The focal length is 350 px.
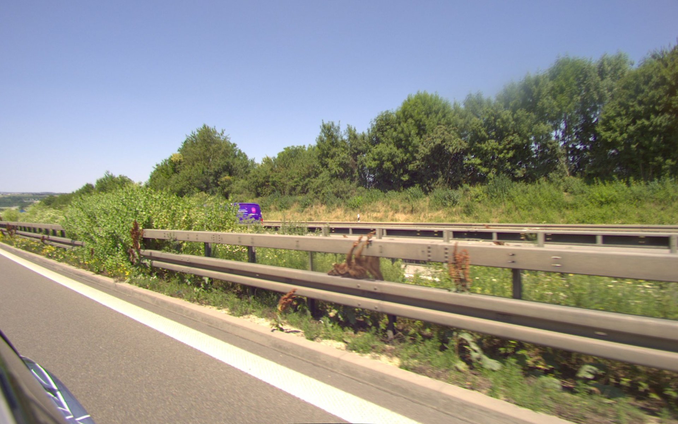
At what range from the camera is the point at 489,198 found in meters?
27.0

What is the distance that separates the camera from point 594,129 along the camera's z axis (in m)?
24.5

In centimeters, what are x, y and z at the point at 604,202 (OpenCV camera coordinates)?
(1660, -47, 2157)

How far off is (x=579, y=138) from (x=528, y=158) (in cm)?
514

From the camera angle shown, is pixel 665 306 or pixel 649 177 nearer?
pixel 665 306

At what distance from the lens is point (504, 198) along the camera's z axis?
2579cm

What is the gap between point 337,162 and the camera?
134 ft

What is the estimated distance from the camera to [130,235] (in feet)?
22.6

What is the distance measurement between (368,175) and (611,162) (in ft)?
67.1

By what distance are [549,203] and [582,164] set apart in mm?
5024

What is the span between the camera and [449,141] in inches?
1165

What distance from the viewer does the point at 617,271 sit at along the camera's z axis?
251 centimetres

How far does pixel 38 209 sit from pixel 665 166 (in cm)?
3610

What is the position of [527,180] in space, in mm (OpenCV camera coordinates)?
(15193, -2280, 27570)

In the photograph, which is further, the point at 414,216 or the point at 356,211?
the point at 356,211

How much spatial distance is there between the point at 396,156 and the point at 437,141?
448 centimetres

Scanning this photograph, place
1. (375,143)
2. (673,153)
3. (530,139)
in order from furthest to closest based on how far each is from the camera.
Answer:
(375,143)
(530,139)
(673,153)

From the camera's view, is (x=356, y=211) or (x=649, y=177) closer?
(x=649, y=177)

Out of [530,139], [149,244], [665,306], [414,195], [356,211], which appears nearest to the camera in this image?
[665,306]

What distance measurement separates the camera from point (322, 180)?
39529 mm

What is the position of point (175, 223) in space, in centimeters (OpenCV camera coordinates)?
(-363, 28, 807)

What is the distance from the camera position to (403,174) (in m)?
33.5

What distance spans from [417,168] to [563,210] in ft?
41.7
